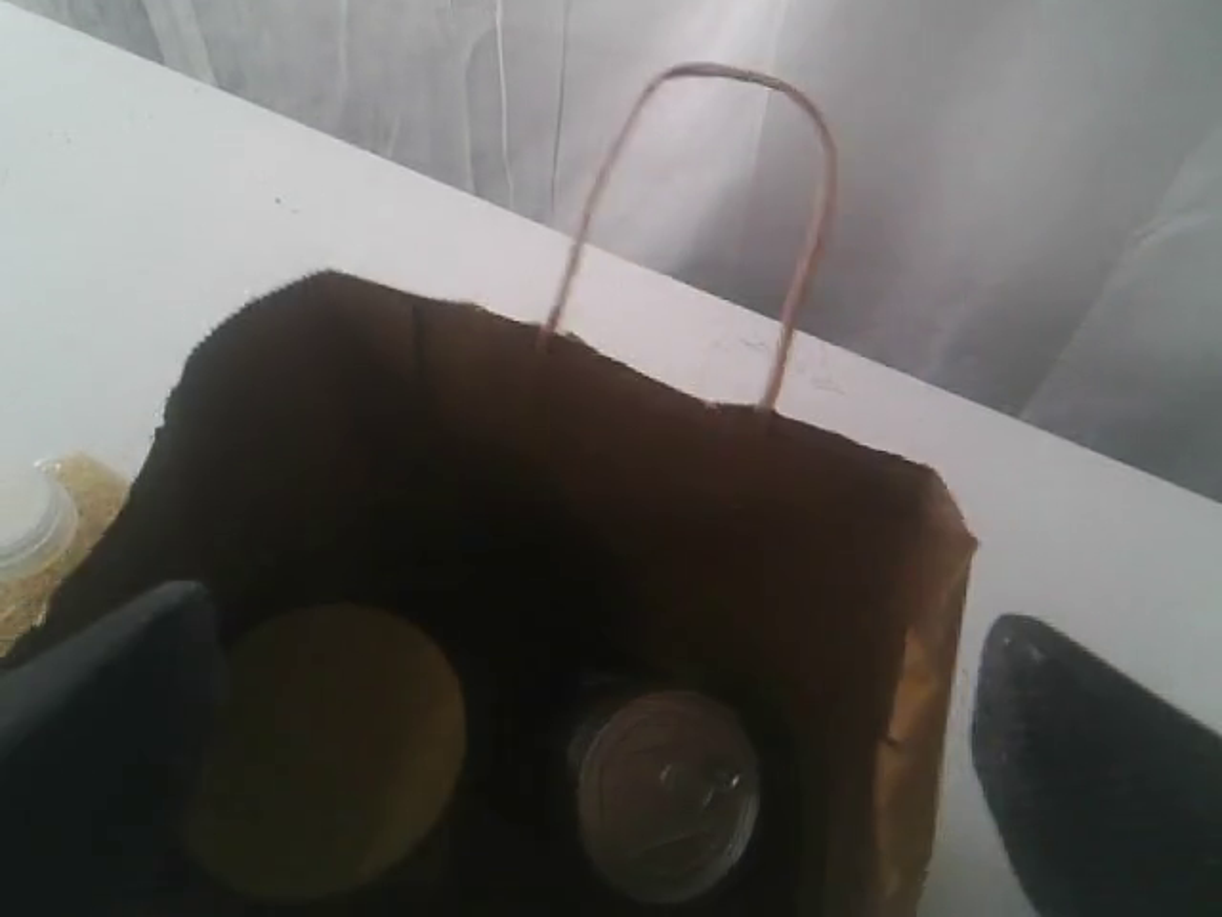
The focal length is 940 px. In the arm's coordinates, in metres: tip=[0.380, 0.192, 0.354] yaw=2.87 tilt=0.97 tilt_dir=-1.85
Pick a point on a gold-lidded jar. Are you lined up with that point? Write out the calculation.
Gold-lidded jar: pixel (335, 746)
Going straight down, the gripper lands: below the picture
Offset right in the picture ~ -0.075 m
Offset up in the picture ~ 0.039 m
Picture right, in the arm's axes = (cos(yaw), sin(yaw)) = (cos(2.87), sin(2.87)) = (-0.963, 0.268)
Picture up, in the arm's axes = (-sin(yaw), cos(yaw)) = (-0.268, -0.963)
Move = offset right * picture right + offset up * picture up = -0.075 * (-0.963, 0.268) + 0.039 * (-0.268, -0.963) = (0.062, -0.058) m
New position = tip + move = (0.380, 0.192) + (0.062, -0.058) = (0.442, 0.134) m
Length of the move = sqrt(0.062**2 + (-0.058)**2) = 0.085 m
Lined up (within 0.02 m)? 0.085 >= 0.02, so no
